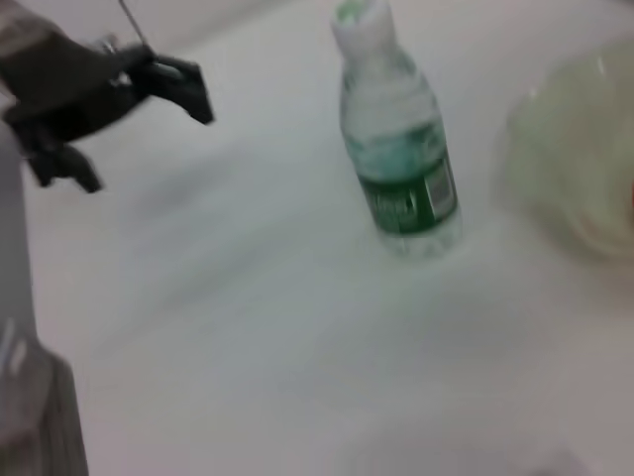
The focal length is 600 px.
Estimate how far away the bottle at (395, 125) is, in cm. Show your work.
Real span ≈ 5.8 cm
Edges: (343, 136), (441, 117)
Apparent span = √((441 − 343)² + (136 − 117)²) = 100 px
Depth = focal length × real span ÷ apparent span = 600 × 5.8 ÷ 100 = 34.8 cm
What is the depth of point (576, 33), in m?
0.52
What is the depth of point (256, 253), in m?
0.46
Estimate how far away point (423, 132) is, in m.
0.34
